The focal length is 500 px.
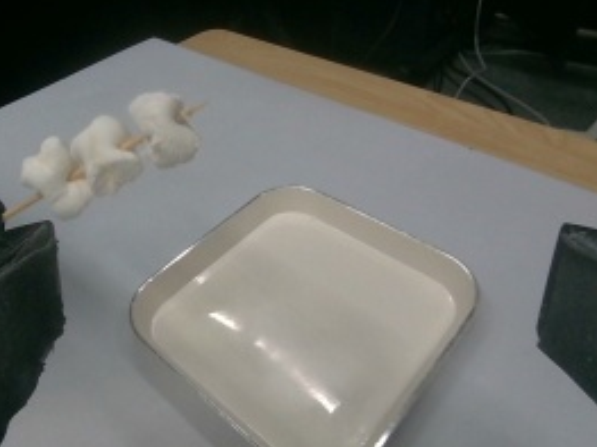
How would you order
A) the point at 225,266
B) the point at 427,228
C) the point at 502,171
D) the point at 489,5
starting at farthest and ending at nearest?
the point at 489,5, the point at 502,171, the point at 427,228, the point at 225,266

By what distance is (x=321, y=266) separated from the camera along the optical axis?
30.5 cm

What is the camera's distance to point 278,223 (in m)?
0.334

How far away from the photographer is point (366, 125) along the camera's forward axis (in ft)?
1.381

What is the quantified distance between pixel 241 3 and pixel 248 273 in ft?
4.400

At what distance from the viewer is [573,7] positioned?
57.99 inches

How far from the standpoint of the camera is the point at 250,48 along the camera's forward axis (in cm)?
59.2

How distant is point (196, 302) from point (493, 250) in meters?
0.183

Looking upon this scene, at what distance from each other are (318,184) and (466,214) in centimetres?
10.2

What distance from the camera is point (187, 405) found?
24.3cm

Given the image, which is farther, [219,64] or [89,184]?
[219,64]

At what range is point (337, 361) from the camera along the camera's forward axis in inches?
10.16

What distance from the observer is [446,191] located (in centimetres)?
35.6

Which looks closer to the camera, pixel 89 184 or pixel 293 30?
pixel 89 184

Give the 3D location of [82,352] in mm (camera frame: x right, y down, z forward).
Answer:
(-120, 72, 264)

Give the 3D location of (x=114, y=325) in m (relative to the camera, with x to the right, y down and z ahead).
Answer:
(-0.107, 0.059, 0.277)

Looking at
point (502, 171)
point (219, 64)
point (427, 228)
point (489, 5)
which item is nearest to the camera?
point (427, 228)

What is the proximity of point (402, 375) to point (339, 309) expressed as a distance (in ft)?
0.162

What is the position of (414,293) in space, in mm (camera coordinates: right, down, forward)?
(65, 40, 289)

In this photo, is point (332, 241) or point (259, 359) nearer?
point (259, 359)

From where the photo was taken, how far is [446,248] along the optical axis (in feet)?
1.040

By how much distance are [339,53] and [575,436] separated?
1.579 m
